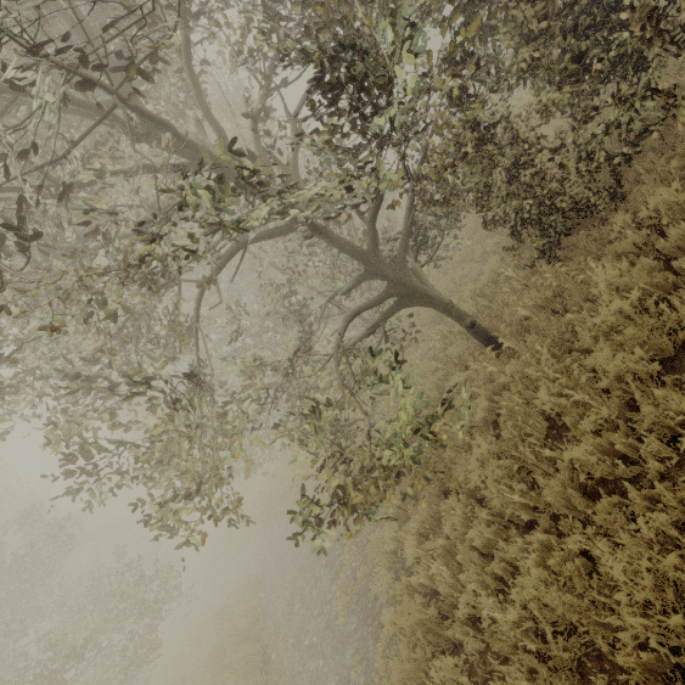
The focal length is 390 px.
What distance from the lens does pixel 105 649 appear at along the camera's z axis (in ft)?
42.3

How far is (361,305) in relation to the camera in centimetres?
626

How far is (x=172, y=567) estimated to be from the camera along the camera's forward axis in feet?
48.0

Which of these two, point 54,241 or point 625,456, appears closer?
point 54,241

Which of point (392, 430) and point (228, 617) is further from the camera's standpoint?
point (228, 617)

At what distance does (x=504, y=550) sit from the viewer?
464cm

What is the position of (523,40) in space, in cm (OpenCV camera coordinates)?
(257, -427, 529)

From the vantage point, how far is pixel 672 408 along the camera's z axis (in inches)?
137

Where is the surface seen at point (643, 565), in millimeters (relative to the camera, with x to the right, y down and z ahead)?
(2238, 1648, 2912)

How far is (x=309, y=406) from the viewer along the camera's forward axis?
5573 millimetres

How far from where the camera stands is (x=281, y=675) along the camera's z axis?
8417 millimetres

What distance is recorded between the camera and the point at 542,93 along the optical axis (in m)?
5.81

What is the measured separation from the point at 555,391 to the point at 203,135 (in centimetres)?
629

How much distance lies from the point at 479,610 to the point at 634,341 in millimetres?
3473

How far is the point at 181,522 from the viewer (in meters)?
4.54

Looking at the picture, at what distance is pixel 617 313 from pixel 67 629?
16048mm

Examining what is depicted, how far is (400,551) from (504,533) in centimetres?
216

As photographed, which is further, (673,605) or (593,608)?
(593,608)

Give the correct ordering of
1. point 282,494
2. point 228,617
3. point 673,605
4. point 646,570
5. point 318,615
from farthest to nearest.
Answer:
1. point 282,494
2. point 228,617
3. point 318,615
4. point 646,570
5. point 673,605

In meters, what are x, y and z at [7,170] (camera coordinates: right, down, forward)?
(-2.56, -1.32, 2.99)

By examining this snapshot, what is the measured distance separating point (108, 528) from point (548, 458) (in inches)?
1357

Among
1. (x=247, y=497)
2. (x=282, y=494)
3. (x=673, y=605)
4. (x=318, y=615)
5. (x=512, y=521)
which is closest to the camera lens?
(x=673, y=605)

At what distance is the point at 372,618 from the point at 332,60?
7.71m
